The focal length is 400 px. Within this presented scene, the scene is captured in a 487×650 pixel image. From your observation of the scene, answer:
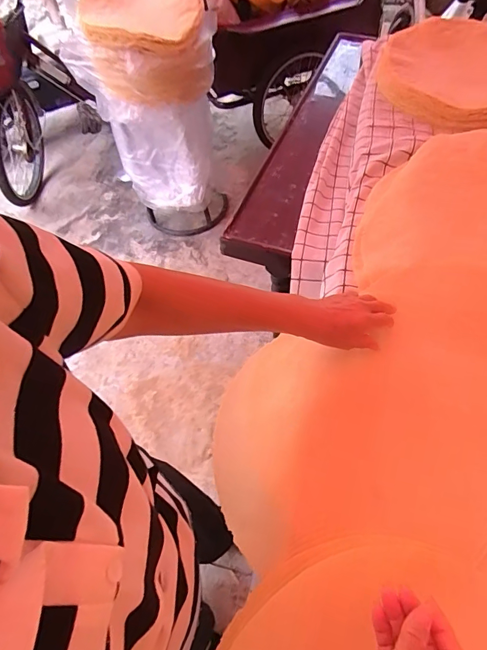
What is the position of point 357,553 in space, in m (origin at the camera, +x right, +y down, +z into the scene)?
(0.126, 0.247, 0.403)

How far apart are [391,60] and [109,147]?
1.606 m

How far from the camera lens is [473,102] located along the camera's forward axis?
86.5 cm

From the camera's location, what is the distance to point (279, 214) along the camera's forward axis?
2.560 ft

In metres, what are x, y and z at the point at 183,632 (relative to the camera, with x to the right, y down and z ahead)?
(-0.053, 0.287, 0.358)

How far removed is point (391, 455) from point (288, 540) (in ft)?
0.510

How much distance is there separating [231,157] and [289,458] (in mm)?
1987

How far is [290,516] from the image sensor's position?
1.485 ft

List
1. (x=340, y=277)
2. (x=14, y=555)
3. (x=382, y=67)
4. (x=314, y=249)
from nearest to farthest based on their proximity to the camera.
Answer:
(x=14, y=555), (x=340, y=277), (x=314, y=249), (x=382, y=67)

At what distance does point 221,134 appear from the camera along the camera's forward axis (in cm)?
222.7

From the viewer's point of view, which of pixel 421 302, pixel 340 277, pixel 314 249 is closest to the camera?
pixel 421 302

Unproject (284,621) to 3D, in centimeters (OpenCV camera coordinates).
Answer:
(4.3, 29.5, 37.3)

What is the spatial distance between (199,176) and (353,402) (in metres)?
1.326

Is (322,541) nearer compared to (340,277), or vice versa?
(322,541)

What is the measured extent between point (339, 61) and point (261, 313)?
91.3 centimetres

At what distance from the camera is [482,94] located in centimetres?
85.0

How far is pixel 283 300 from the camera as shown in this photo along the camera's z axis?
19.32 inches

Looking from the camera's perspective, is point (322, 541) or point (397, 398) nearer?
point (322, 541)

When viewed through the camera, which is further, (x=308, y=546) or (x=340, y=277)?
(x=340, y=277)

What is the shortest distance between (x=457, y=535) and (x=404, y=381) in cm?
19.0

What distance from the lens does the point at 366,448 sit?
0.466 m

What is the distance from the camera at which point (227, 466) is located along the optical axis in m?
0.527

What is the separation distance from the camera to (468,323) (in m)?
0.527
